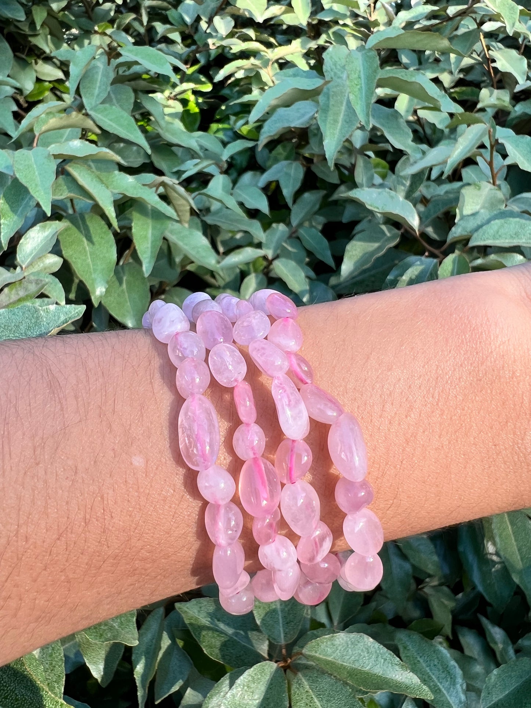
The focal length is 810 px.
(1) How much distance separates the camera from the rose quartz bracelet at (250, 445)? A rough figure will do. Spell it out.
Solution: Seven inches.
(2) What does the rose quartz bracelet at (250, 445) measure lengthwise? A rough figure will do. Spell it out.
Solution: Three inches.
